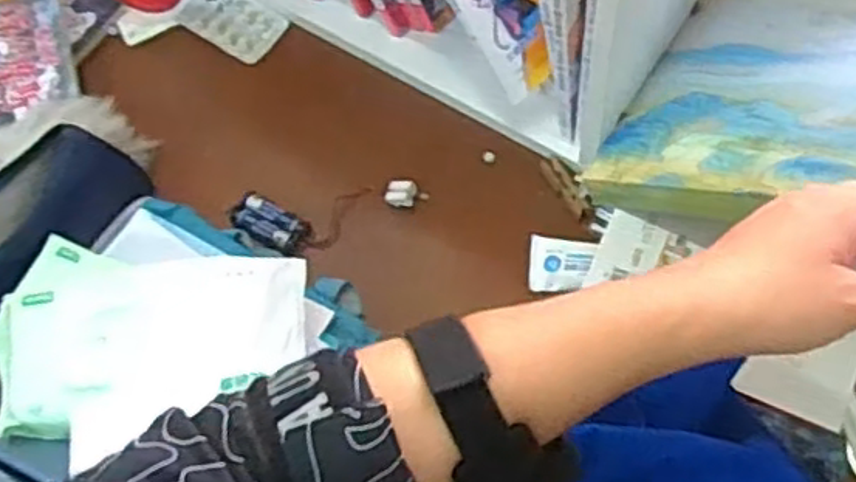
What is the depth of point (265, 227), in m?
0.726
